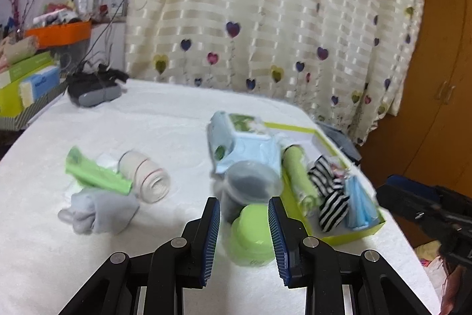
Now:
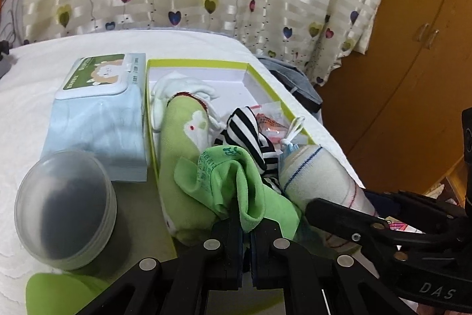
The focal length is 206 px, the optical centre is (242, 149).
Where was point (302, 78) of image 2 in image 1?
[346, 139]
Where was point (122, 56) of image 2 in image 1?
[252, 118]
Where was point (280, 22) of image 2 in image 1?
[329, 92]
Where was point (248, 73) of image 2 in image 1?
[315, 136]
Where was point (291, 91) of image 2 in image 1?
[340, 149]
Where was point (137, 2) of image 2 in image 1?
[220, 66]
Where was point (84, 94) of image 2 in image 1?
[250, 137]
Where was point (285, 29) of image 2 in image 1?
[333, 97]
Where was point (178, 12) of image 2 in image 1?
[254, 80]
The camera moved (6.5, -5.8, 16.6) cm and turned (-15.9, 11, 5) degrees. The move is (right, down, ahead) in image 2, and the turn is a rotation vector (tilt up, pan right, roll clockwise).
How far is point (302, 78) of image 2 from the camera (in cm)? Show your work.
Same point in image 1: (346, 139)
Lens distortion: too large to triangulate
Estimated depth ≈ 70.2 cm
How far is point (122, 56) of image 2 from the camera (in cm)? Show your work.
Same point in image 1: (252, 118)
Lens distortion: too large to triangulate
Estimated depth ≈ 16.7 cm
